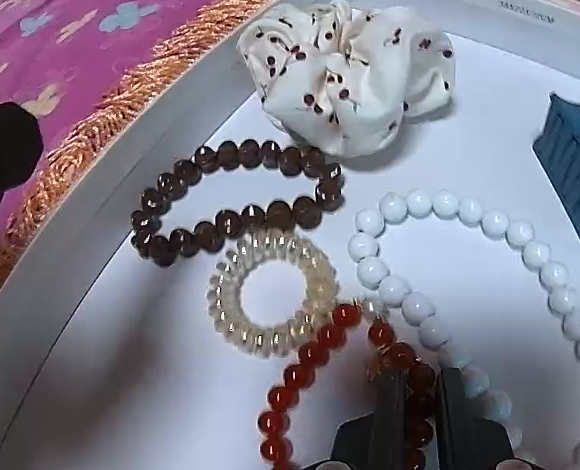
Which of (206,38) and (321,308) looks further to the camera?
(206,38)

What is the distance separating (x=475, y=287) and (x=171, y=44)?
0.727ft

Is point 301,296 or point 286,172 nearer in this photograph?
point 301,296

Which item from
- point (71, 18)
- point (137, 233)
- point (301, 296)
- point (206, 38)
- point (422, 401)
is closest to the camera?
point (422, 401)

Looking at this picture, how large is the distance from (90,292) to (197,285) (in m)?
0.048

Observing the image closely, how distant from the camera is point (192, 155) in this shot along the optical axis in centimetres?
19.0

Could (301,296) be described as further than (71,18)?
No

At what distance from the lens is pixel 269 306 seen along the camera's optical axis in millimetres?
142

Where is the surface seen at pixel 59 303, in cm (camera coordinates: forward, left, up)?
(15.7, 8.9, -2.3)

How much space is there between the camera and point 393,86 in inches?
5.47

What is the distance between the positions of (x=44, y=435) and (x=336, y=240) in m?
0.130

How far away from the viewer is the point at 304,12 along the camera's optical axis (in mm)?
176

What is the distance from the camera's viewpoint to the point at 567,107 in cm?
13.6

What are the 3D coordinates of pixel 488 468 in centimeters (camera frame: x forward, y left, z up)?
(7.3, -3.6, -4.5)

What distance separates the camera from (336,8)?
0.174 meters

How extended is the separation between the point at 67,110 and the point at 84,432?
0.187m

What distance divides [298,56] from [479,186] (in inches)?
3.13

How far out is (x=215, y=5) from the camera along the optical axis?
273 millimetres

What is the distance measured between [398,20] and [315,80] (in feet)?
0.116

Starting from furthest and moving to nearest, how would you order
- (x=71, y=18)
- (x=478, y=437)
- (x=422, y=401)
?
(x=71, y=18) > (x=422, y=401) > (x=478, y=437)

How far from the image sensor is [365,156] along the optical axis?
0.556ft

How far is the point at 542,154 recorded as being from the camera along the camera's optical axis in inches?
6.03

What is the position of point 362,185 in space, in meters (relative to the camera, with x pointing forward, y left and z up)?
(0.163, -0.026, 0.018)
